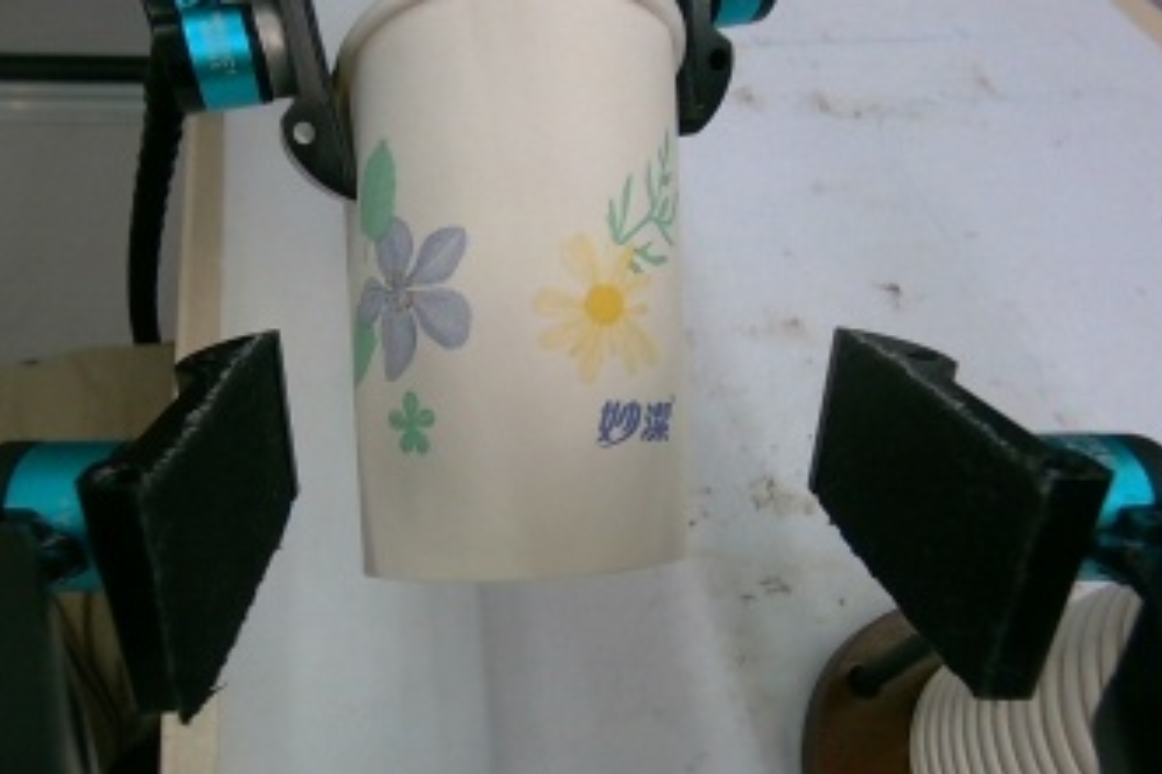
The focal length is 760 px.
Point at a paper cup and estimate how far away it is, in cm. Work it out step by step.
Position in the image: (505, 96)
Endpoints: (350, 291), (675, 288)
Apparent span = √((675 - 350)² + (291 - 288)²) = 325 px
Physical span ≈ 4.7 cm
Distance from the camera = focal length · physical span / apparent span = 760 · 4.7 / 325 = 11.0 cm
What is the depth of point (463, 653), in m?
0.21
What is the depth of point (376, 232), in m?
0.11
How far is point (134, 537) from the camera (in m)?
0.07
